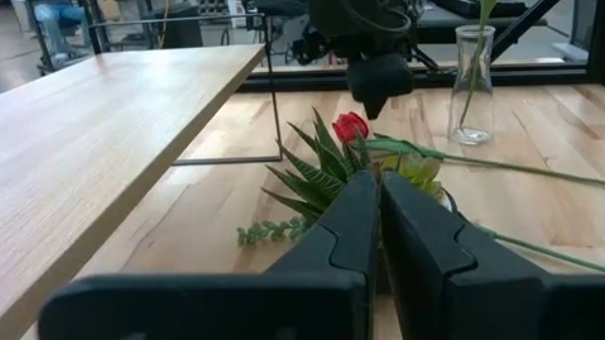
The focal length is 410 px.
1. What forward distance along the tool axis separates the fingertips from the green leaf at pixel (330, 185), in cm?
16.7 cm.
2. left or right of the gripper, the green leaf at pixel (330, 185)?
Left.
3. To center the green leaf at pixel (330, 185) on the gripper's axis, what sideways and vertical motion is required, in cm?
1.8 cm to the left and 9.2 cm down.
